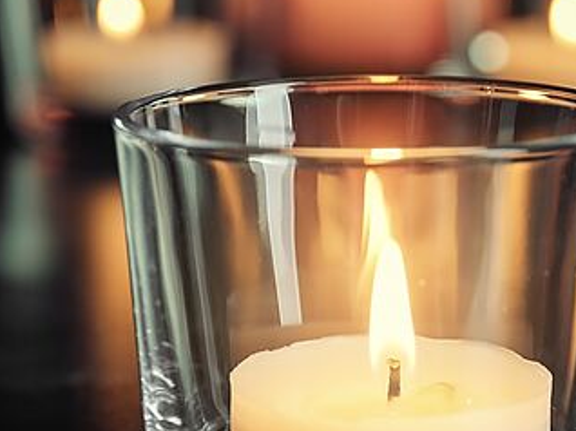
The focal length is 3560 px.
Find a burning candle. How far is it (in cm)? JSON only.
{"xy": [390, 424], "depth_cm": 42.5}
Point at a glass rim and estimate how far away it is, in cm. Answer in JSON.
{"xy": [381, 86], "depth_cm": 45.9}
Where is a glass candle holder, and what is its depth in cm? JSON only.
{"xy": [377, 330], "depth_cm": 43.2}
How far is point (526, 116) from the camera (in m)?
0.461
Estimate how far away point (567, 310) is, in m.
0.439
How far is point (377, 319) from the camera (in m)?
0.432
